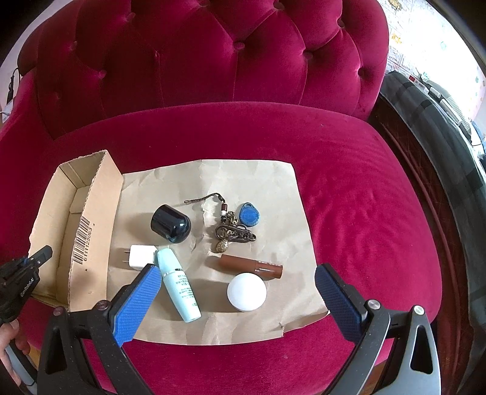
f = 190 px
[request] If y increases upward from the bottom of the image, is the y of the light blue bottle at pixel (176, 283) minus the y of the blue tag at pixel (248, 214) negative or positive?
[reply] negative
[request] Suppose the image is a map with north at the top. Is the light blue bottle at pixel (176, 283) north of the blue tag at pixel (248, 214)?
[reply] no
